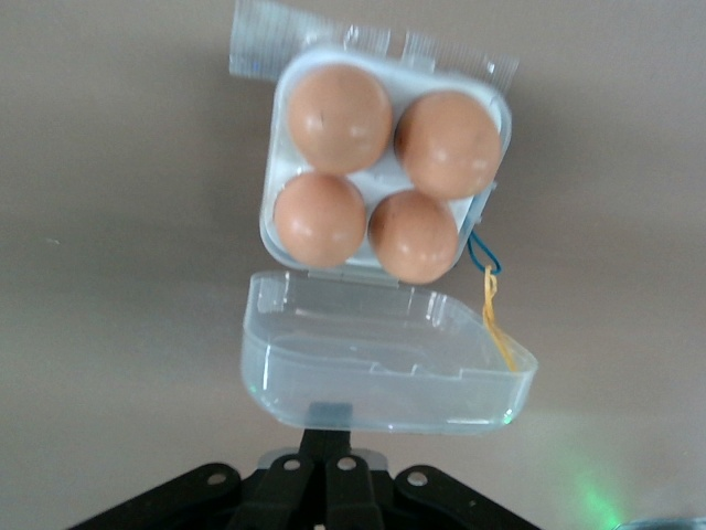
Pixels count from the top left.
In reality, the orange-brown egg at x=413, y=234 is 4 cm wide.
